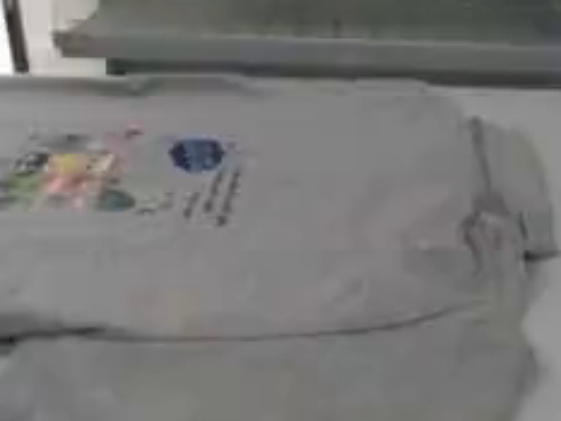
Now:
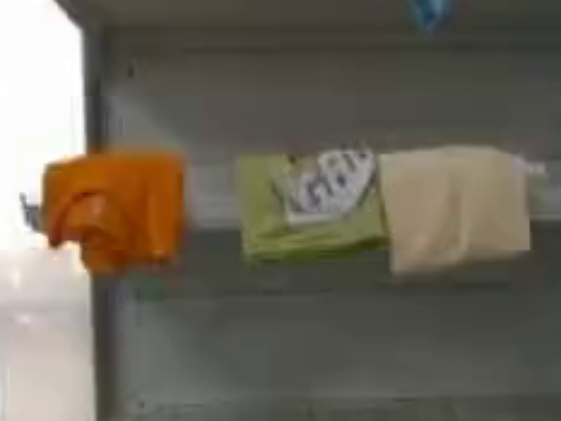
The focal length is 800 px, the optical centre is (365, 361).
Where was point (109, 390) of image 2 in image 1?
out of view
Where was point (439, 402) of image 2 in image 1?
[430, 1]
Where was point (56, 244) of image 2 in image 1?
out of view
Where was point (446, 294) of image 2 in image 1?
out of view
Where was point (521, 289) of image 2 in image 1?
out of view
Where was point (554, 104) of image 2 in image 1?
out of view
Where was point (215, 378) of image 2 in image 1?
out of view
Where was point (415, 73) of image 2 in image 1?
out of view
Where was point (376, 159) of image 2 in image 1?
out of view
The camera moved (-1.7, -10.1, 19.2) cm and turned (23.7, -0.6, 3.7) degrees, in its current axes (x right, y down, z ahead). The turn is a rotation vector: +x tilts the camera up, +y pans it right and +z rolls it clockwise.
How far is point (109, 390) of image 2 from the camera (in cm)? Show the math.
Same point in image 1: out of view, so can't triangulate
Estimated depth ≈ 144.0 cm
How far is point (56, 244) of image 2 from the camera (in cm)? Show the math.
Same point in image 1: out of view, so can't triangulate
Estimated depth ≈ 105.2 cm
